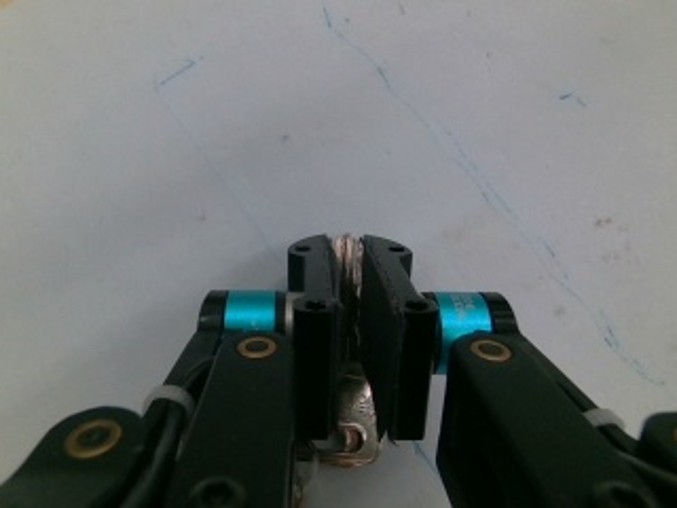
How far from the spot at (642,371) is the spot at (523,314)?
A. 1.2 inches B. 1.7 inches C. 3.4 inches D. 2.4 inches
A
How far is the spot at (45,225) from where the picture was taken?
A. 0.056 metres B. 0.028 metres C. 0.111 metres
C
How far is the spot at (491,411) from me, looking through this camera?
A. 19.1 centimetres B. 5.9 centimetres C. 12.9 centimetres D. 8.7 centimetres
B
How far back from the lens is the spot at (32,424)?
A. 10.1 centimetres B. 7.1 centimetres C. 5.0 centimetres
A
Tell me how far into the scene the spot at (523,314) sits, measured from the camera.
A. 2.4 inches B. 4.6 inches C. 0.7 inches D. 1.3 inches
B
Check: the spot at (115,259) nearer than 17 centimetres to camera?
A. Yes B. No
A
